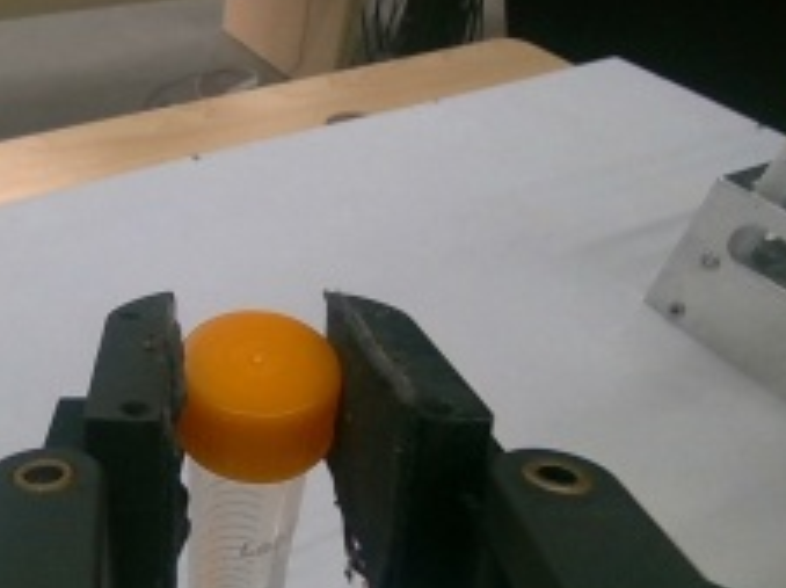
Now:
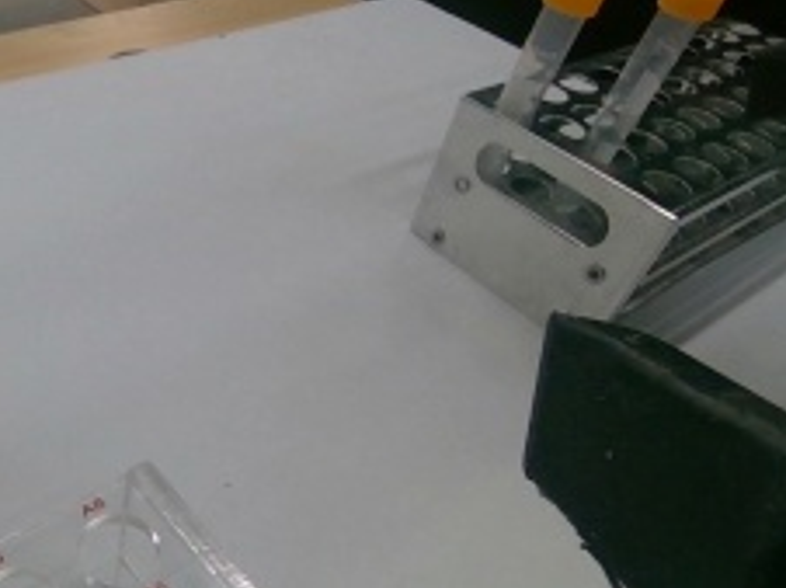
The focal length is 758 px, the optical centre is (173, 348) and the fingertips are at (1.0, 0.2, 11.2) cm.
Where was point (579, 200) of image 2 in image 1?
out of view
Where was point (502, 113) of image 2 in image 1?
[761, 195]
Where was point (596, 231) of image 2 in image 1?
out of view
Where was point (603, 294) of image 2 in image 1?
out of view
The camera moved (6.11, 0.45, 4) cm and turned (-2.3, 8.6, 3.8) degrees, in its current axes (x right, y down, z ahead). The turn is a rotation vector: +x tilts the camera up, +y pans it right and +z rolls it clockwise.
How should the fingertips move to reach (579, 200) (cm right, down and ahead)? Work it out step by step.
In image 1: out of view, so can't triangulate
Depth ≈ 30.6 cm
Right of the camera = (x − centre x) × depth ÷ focal length = (579 − 173) × 30.6 ÷ 758 = 16.4 cm
Down from the camera = (y − centre y) × depth ÷ focal length = (200 − 348) × 30.6 ÷ 758 = -6.0 cm
From the fingertips = (right, down, depth) − fingertips = (16.4, -6.0, 30.6) − (1.0, 0.2, 11.2) = (15.4, -6.2, 19.4) cm
Would closing now pinch that exact spot? no
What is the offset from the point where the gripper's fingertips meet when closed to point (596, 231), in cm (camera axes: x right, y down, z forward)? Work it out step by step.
In image 1: out of view, so can't triangulate
Depth ≈ 30.4 cm
Right of the camera = (x − centre x) × depth ÷ focal length = (596 − 173) × 30.4 ÷ 758 = 17.0 cm
Down from the camera = (y − centre y) × depth ÷ focal length = (231 − 348) × 30.4 ÷ 758 = -4.7 cm
From the fingertips = (right, down, depth) − fingertips = (17.0, -4.7, 30.4) − (1.0, 0.2, 11.2) = (16.0, -4.9, 19.2) cm
Would closing now pinch that exact spot? no
